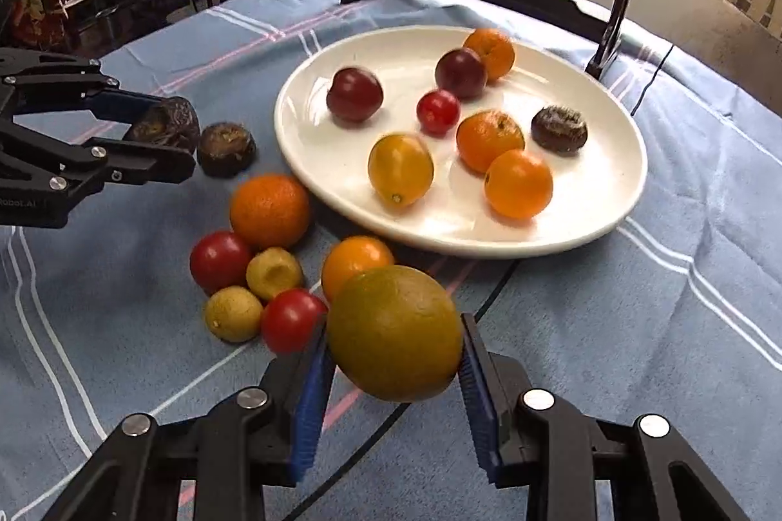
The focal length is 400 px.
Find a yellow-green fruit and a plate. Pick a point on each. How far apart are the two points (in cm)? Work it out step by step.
Yellow-green fruit: at (392, 321), depth ≈ 9.7 cm
Plate: at (600, 185), depth ≈ 23.7 cm
Offset in the image plane ≈ 14.4 cm
Depth offset = 23.7 − 9.7 = 14.0 cm
Total distance = √(offset in the image plane² + depth offset²) = √(14.4² + 14.0²) = 20.1 cm
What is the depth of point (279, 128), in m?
0.224
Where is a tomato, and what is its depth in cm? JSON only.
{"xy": [292, 313], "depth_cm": 15.8}
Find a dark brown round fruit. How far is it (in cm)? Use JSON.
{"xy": [460, 71], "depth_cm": 28.1}
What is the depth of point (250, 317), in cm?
16.2
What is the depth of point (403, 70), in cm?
32.7
